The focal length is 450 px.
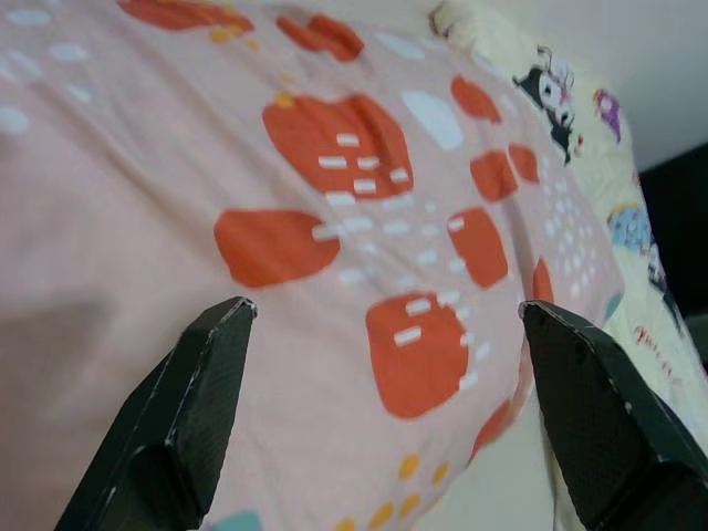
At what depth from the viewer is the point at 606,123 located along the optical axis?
98.1 cm

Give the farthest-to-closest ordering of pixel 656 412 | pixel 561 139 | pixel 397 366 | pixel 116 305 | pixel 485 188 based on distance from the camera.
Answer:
pixel 561 139
pixel 485 188
pixel 397 366
pixel 116 305
pixel 656 412

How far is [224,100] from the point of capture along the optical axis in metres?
0.22

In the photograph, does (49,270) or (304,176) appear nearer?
(49,270)

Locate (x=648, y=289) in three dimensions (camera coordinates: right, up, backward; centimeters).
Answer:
(57.9, -4.9, -88.6)

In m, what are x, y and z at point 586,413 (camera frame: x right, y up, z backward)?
(0.042, -0.027, -0.082)

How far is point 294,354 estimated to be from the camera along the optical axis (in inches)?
7.39

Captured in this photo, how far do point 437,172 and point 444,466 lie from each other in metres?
0.18

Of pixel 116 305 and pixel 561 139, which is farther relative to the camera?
pixel 561 139

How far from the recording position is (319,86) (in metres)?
0.27

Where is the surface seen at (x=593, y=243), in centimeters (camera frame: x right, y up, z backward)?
(21.3, 1.9, -40.4)

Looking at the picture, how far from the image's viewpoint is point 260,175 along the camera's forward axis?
0.684 ft

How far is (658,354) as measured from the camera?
2.679 ft

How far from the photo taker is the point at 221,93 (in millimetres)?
222

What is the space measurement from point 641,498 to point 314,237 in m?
0.17

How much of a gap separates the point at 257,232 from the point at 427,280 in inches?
3.88

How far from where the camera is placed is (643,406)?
0.239 feet

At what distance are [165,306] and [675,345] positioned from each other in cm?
98.5

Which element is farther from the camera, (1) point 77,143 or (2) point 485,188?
(2) point 485,188

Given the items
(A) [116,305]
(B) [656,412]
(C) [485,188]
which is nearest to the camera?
(B) [656,412]

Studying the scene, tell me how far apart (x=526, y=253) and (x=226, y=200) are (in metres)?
0.21

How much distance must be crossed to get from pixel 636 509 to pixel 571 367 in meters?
0.03

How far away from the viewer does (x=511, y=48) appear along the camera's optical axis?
848 millimetres
